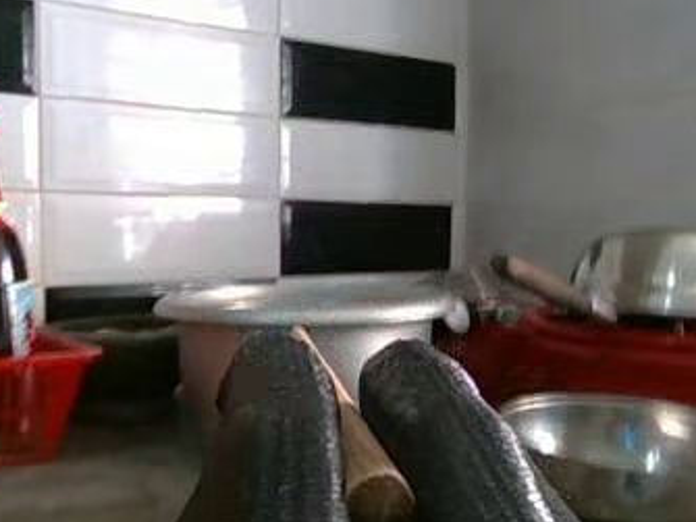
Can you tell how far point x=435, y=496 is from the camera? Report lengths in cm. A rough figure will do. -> 7 cm.
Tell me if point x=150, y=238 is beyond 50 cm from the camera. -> Yep.
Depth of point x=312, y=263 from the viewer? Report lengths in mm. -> 1028 mm.
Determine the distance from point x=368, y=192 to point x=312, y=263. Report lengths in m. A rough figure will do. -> 0.12 m.
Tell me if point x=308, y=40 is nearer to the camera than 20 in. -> Nope.
